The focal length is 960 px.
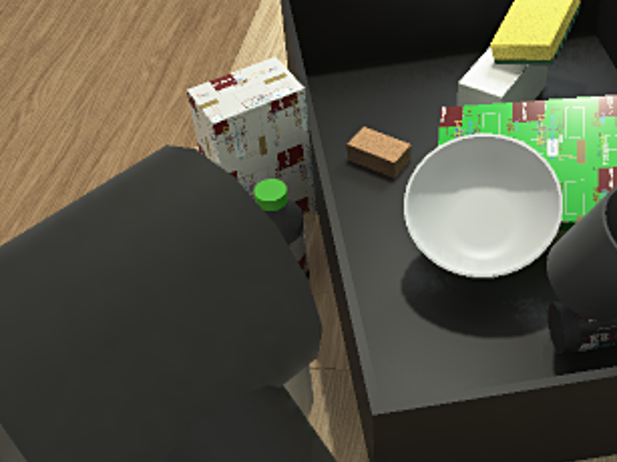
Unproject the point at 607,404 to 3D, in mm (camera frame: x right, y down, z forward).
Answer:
(235, 136, 746)

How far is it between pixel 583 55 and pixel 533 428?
59.5 cm

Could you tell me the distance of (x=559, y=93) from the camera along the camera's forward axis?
114.0 cm

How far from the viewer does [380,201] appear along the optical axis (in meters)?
1.03

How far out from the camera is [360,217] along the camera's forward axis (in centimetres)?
102.0

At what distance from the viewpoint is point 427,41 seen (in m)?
1.20

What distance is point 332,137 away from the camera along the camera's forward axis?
1115 millimetres

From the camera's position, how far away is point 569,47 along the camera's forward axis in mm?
1202

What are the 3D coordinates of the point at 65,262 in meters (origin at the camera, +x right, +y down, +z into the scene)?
(-0.077, 0.010, 0.304)

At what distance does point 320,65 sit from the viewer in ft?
3.95

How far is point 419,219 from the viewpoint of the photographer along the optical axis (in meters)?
0.94

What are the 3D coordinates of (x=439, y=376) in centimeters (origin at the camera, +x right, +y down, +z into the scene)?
(12.0, 13.3, 87.1)

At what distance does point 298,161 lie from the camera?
0.98 meters
